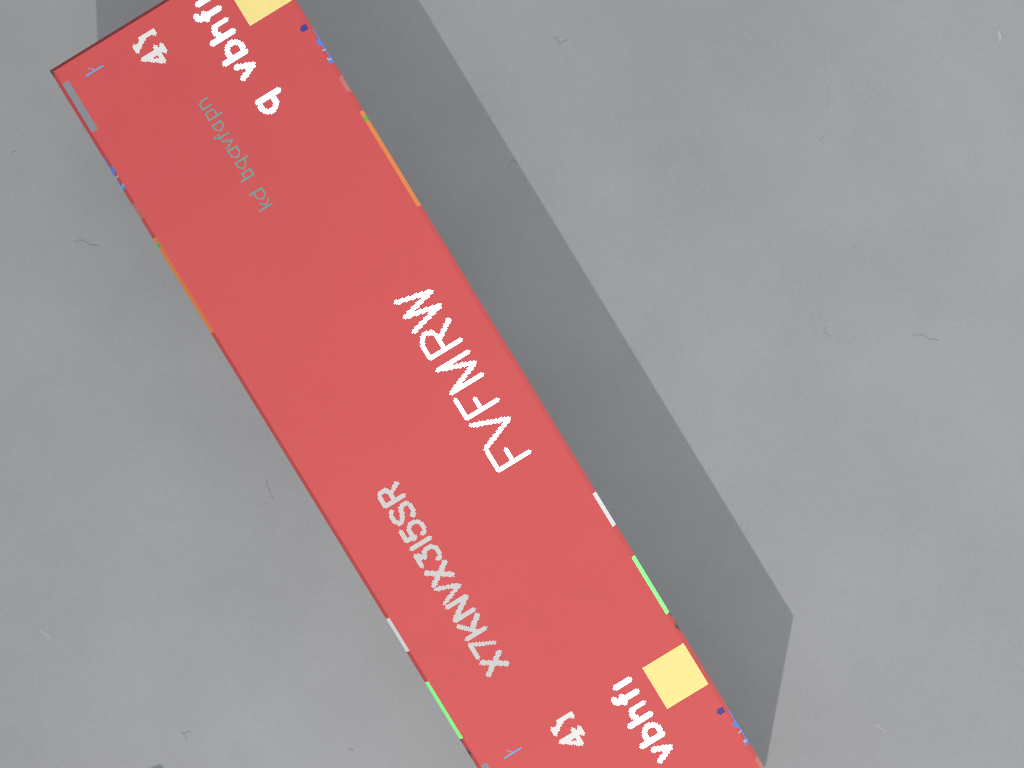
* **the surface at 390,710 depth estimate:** 33.1 cm
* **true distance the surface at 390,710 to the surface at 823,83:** 16.2 cm
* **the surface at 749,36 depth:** 32.8 cm
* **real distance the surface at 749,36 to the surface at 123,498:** 16.6 cm
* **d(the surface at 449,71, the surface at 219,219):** 6.6 cm
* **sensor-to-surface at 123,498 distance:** 33.0 cm
